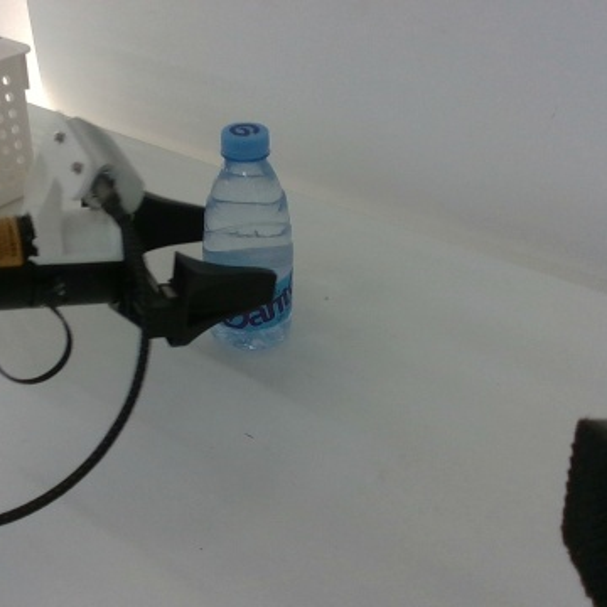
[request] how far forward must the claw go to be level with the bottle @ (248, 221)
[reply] About 39.3 cm.
